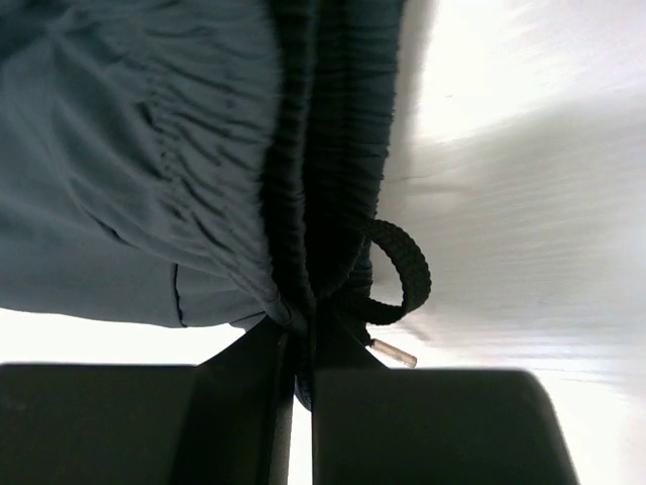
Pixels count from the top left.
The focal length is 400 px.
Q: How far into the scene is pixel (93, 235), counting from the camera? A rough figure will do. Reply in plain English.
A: 18 centimetres or so.
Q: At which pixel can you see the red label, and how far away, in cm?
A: I don't see a red label.
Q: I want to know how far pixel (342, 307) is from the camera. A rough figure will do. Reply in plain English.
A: Maybe 14 centimetres.
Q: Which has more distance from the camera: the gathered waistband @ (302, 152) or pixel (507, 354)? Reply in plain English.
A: Pixel (507, 354) sits farther back.
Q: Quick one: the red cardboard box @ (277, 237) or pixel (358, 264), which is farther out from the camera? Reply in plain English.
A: No red cardboard box in view, so I can't say.
